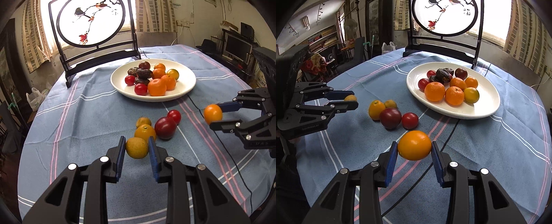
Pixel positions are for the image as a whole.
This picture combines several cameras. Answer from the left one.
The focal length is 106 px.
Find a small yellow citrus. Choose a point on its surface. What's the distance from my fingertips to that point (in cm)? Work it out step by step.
Where the fingertips would meet: pixel (136, 141), depth ~ 13.1 cm
Small yellow citrus: pixel (136, 147), depth ~ 10.6 cm
Forward = object depth - fingertip depth = 10.6 - 13.1 = -2.5 cm
Right of the fingertips ~ 0.0 cm
Down from the fingertips ~ 0.1 cm
Straight-line distance = sqrt(forward**2 + right**2 + down**2) = sqrt((-2.5)**2 + 0.0**2 + 0.1**2) = 2.5 cm
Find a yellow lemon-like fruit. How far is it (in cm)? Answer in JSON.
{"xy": [145, 133], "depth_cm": 15.9}
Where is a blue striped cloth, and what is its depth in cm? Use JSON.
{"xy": [86, 121], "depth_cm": 23.3}
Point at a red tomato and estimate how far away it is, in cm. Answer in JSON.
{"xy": [174, 116], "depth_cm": 19.0}
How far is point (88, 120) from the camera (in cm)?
23.4
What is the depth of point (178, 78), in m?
0.310
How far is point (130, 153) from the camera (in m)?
0.108
